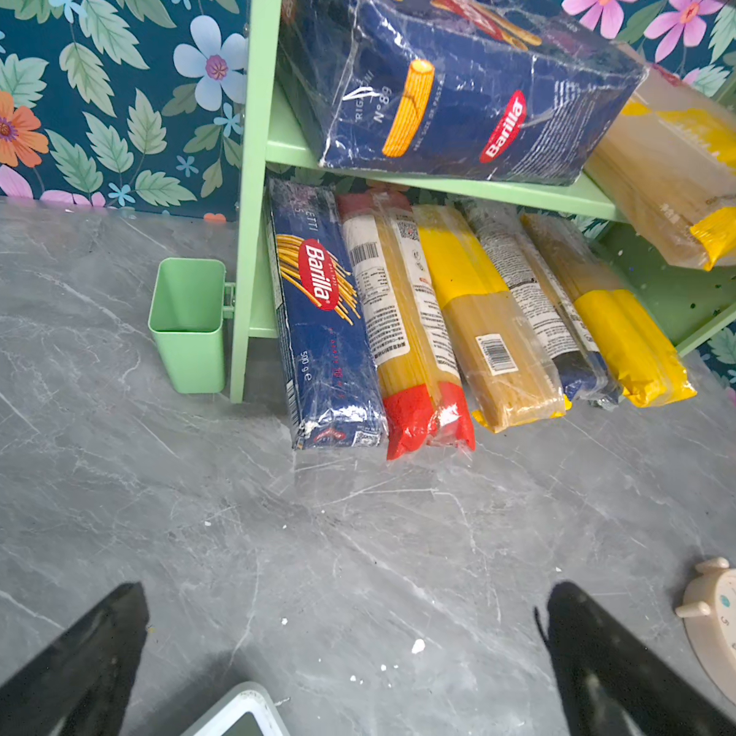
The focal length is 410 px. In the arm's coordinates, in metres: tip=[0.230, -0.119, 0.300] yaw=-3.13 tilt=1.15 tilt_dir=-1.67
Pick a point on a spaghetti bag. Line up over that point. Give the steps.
Spaghetti bag: pixel (330, 374)
Where the gripper would land: (259, 685)
Offset right in the image ≈ 0.020 m
Offset up in the image ≈ 0.161 m
Image right, in the arm's axes = (cos(yaw), sin(yaw)) = (cos(-3.13), sin(-3.13)) = (-1.000, -0.012)
Image up, in the arm's axes = (-sin(yaw), cos(yaw)) = (0.012, -1.000)
Move = offset right × image right + offset up × image up = 0.020 × (-1.000, -0.012) + 0.161 × (0.012, -1.000) = (-0.018, -0.161) m
Target = tip + move = (0.230, -0.119) + (-0.018, -0.161) = (0.212, -0.280) m
Distance to move = √((-0.018)² + (-0.161)²) = 0.162 m
Lined up before the move (within 0.02 m)? 0.162 ≥ 0.02, so no
